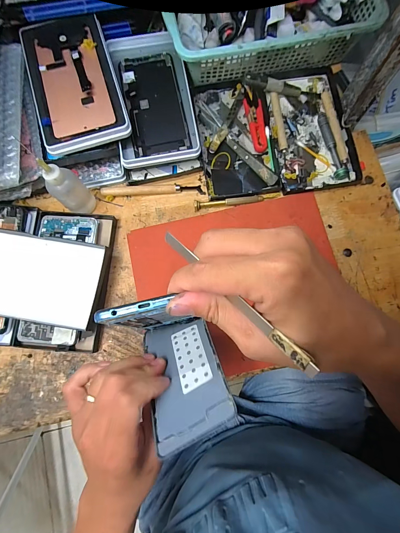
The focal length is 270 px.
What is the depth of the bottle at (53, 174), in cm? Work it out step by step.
Edge pixels: (20, 144), (95, 210)
Actual span parallel to the image plane ≈ 11.3 cm
Span in the image = √((95 − 20)² + (210 − 144)²) = 100 px
Depth = focal length × actual span / span in the image = 270 × 11.3 / 100 = 30.5 cm
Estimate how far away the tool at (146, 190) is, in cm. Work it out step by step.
Edge pixels: (100, 191), (202, 189)
Actual span parallel to the image plane ≈ 13.7 cm
Span in the image = √((202 − 100)² + (191 − 189)²) = 102 px
Depth = focal length × actual span / span in the image = 270 × 13.7 / 102 = 36.3 cm
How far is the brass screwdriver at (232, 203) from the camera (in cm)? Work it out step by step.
Edge pixels: (193, 205), (281, 196)
Actual span parallel to the image plane ≈ 11.7 cm
Span in the image = √((281 − 193)² + (205 − 196)²) = 88 px
Depth = focal length × actual span / span in the image = 270 × 11.7 / 88 = 35.9 cm
